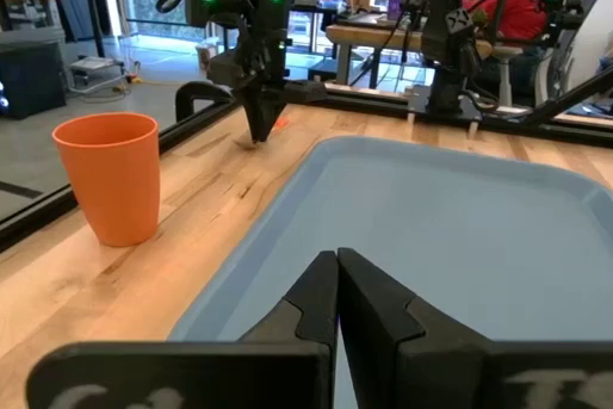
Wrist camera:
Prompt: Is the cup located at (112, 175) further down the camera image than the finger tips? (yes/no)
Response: no

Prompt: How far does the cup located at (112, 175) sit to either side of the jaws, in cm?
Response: left: 15.9 centimeters

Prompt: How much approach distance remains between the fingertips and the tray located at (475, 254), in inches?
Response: approximately 9.1 inches

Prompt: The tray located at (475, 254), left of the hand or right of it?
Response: right

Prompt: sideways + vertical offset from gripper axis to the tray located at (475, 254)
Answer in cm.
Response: right: 15.7 centimeters; down: 12.1 centimeters

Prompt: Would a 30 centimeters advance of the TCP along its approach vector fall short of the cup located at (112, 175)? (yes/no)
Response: no

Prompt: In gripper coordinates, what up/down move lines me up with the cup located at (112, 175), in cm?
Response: down: 3.2 centimeters

